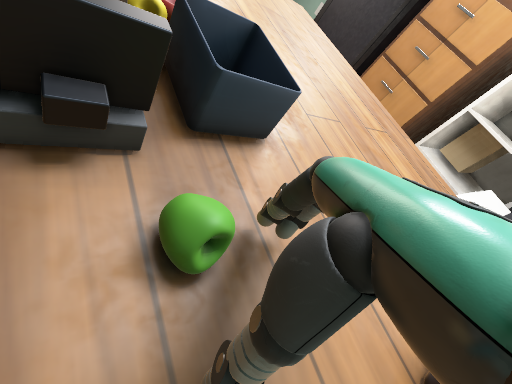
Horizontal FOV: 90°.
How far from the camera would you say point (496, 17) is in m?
1.72

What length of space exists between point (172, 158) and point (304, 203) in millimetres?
162

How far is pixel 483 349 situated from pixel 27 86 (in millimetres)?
276

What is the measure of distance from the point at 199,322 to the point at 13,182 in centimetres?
17.2

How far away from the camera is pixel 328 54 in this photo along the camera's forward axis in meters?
0.92

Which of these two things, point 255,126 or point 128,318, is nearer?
point 128,318

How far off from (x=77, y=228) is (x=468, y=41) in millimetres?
2588

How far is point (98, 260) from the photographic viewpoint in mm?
186

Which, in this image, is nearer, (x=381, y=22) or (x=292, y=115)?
(x=292, y=115)

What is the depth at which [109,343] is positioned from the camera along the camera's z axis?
0.537 feet

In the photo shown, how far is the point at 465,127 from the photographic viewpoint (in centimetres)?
215.5

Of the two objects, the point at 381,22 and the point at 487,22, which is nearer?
the point at 487,22

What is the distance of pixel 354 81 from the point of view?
2.944ft

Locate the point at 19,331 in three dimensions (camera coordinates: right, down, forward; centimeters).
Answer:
(-13.5, 8.0, 14.6)

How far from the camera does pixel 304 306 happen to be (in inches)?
3.82

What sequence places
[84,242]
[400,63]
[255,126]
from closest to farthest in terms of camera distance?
[84,242]
[255,126]
[400,63]

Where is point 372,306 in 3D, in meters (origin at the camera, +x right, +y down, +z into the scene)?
(0.141, 0.139, 0.309)

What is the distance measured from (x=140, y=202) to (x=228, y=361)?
153 millimetres

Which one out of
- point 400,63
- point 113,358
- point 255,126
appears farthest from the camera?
point 400,63

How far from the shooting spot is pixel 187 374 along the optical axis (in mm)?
176

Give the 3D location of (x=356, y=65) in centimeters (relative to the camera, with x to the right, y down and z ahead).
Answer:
(99.7, -125.5, 253.2)

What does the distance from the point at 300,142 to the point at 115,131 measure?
30.0 cm

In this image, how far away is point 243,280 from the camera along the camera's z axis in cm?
23.8
